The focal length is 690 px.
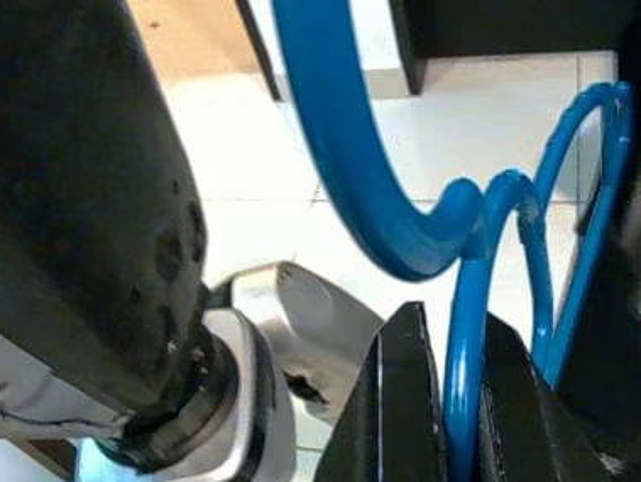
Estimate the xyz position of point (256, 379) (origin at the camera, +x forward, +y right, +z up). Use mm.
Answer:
(383, -36, -76)

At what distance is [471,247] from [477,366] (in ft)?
0.047

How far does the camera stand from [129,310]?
0.276 m

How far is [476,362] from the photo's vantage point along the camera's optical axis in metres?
0.080

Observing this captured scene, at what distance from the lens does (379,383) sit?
3.19 inches

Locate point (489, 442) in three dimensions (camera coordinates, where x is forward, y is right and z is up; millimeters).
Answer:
(73, 18, -22)

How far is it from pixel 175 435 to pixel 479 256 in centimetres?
29.1

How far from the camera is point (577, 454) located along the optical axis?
0.072 meters

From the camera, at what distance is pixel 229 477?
34.4 cm

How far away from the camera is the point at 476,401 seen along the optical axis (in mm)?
78

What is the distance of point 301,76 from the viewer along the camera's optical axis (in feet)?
0.210

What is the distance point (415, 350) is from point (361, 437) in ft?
0.048

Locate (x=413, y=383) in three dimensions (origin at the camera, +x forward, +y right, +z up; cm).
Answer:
(8.0, 1.1, -1.7)

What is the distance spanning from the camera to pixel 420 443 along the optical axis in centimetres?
7.2

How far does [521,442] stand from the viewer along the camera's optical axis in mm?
72
